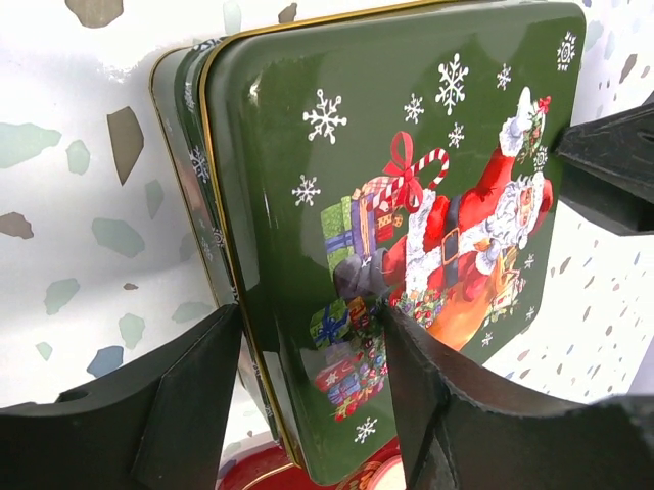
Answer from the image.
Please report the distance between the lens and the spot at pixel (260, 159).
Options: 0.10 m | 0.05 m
0.10 m
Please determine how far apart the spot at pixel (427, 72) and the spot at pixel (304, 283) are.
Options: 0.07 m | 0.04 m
0.07 m
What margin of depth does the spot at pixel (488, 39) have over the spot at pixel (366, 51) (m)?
0.03 m
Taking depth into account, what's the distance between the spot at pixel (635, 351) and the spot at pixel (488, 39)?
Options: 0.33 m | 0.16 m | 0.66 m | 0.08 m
0.66 m
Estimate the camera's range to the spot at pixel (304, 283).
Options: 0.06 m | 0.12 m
0.12 m
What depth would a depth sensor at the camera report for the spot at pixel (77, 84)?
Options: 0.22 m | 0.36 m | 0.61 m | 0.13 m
0.13 m
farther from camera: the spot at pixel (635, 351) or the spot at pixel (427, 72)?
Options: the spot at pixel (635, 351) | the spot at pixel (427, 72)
the spot at pixel (635, 351)
